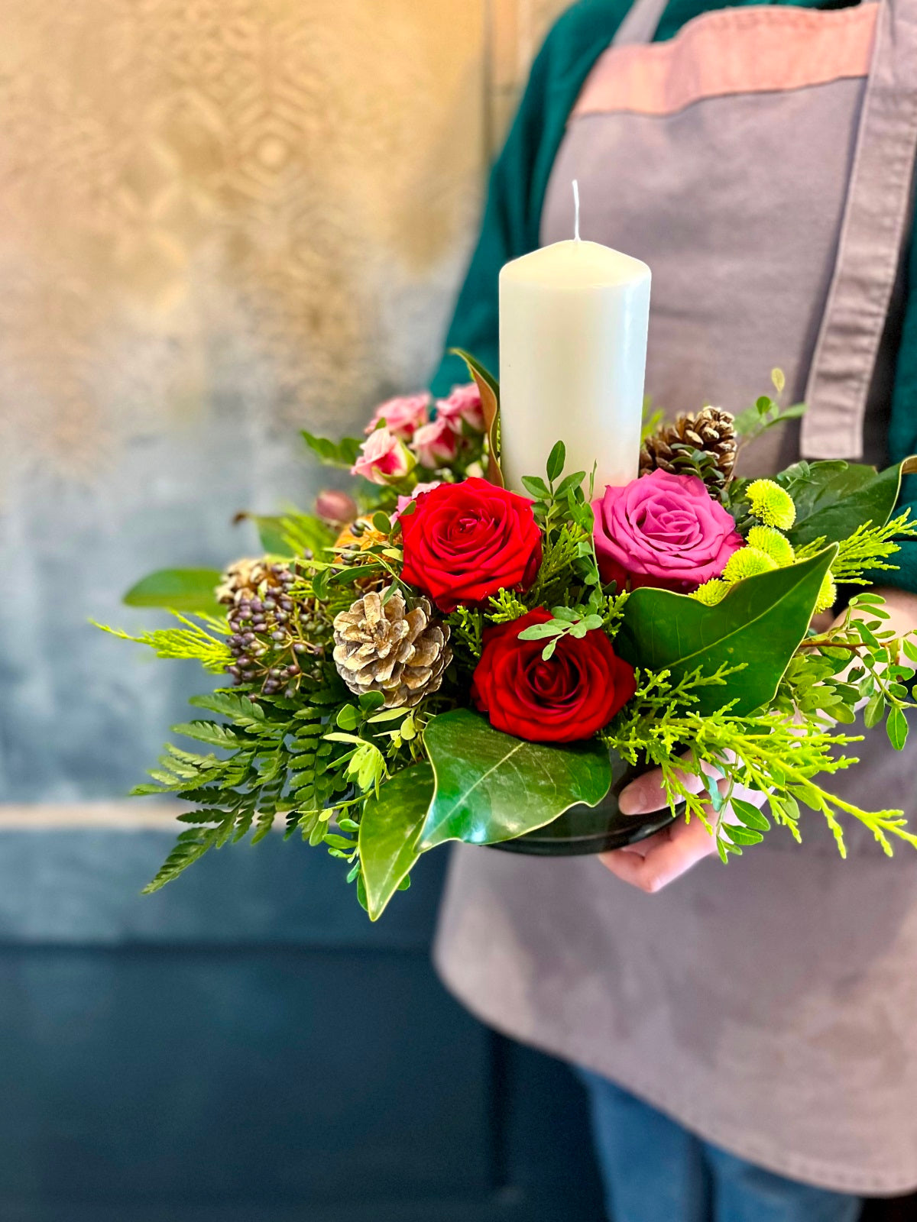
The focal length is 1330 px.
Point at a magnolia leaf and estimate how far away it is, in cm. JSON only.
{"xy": [727, 633], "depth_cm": 57.4}
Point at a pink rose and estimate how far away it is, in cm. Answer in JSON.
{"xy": [663, 533], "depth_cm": 59.5}
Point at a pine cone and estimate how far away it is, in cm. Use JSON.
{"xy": [391, 648], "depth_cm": 59.8}
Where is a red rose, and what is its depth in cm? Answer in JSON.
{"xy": [549, 683], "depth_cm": 59.5}
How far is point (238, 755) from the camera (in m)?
0.636
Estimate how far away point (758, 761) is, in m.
0.597
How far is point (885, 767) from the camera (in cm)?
82.5
